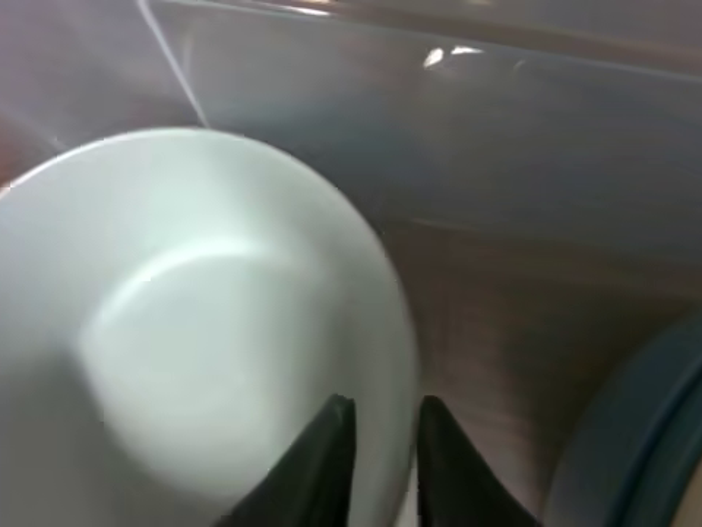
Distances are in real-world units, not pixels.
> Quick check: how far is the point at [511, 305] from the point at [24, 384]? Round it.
Approximately 14 cm.
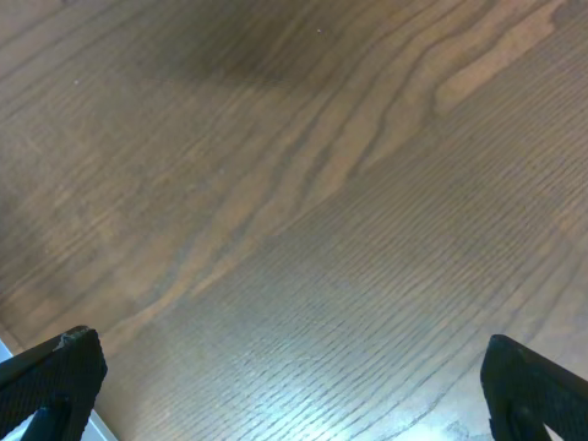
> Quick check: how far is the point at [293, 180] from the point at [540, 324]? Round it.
Approximately 20 cm.
